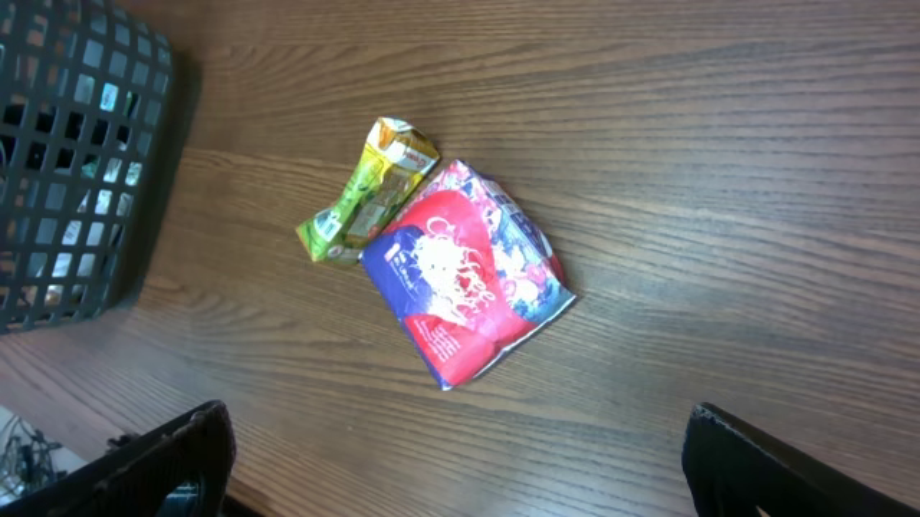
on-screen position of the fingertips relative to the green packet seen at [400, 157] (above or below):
Below.
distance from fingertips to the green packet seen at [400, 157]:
12.1 inches.
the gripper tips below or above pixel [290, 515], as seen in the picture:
Above.
